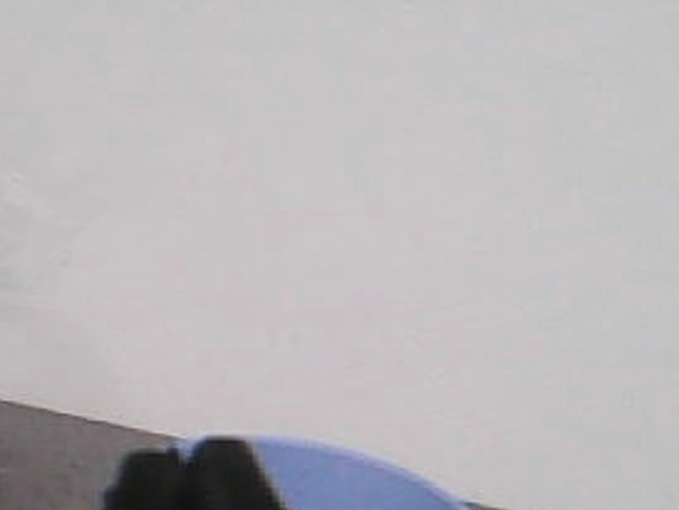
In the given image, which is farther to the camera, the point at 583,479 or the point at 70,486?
the point at 583,479

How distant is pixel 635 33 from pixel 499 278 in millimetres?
121

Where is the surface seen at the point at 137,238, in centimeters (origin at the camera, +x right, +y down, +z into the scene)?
(-9.8, -0.8, 58.1)

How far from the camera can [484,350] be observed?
567 mm

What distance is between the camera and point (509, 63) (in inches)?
21.35

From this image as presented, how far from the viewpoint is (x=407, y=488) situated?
1.028 ft

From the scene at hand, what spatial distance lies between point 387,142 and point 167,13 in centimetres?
12.0

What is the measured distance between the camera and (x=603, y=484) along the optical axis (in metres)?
0.570

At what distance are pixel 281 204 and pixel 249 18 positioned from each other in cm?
8.8

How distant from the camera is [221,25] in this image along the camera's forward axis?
0.558m

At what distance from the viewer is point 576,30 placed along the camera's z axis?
0.536 m

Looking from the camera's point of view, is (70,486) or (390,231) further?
(390,231)

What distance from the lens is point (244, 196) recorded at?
570 mm

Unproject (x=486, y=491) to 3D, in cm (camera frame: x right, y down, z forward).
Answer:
(6.7, 10.9, 57.8)

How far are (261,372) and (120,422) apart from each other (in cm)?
7.8

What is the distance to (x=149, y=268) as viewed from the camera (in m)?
0.583

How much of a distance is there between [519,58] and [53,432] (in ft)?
0.903

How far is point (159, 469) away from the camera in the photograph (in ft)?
0.342

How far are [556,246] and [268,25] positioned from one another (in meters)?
0.163

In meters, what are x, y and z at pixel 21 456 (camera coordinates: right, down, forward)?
(-0.142, 0.091, 0.535)

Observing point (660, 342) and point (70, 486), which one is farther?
point (660, 342)
